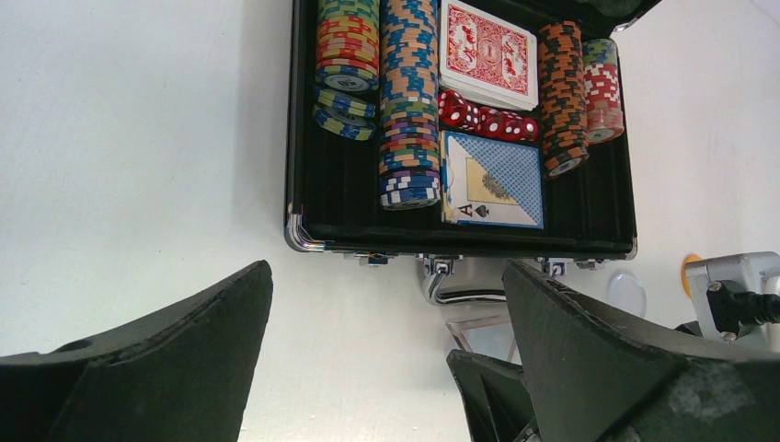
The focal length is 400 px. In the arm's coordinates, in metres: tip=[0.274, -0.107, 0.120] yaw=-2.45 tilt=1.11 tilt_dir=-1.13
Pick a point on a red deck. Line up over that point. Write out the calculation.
Red deck: pixel (487, 51)
Going straight down, the gripper lands at: (308, 278)
Gap right in the picture: about 0.122 m
Gap up in the picture: about 0.171 m
Picture right, in the arm's axes = (cos(yaw), sin(yaw)) = (cos(-2.45), sin(-2.45)) = (-0.770, -0.638)
Picture up, in the arm's axes = (-sin(yaw), cos(yaw)) = (0.638, -0.770)
Move = gap right * picture right + gap up * picture up = 0.122 * (-0.770, -0.638) + 0.171 * (0.638, -0.770) = (0.015, -0.210) m
Goal = tip + move = (0.274, -0.107) + (0.015, -0.210) = (0.289, -0.317) m
Length of the move = sqrt(0.015^2 + (-0.210)^2) = 0.211 m
Lined up before the move (within 0.02 m)? 0.211 >= 0.02, so no
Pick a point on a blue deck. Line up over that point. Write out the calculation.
Blue deck: pixel (492, 180)
Going straight down, the gripper lands at: (308, 278)
Gap right in the picture: about 0.123 m
Gap up in the picture: about 0.071 m
Picture right, in the arm's axes = (cos(yaw), sin(yaw)) = (cos(-2.45), sin(-2.45)) = (-0.770, -0.638)
Picture up, in the arm's axes = (-sin(yaw), cos(yaw)) = (0.638, -0.770)
Move = gap right * picture right + gap up * picture up = 0.123 * (-0.770, -0.638) + 0.071 * (0.638, -0.770) = (-0.049, -0.133) m
Goal = tip + move = (0.274, -0.107) + (-0.049, -0.133) = (0.225, -0.240) m
Length of the move = sqrt((-0.049)^2 + (-0.133)^2) = 0.142 m
Lined up before the move (within 0.02 m)? 0.142 >= 0.02, so no
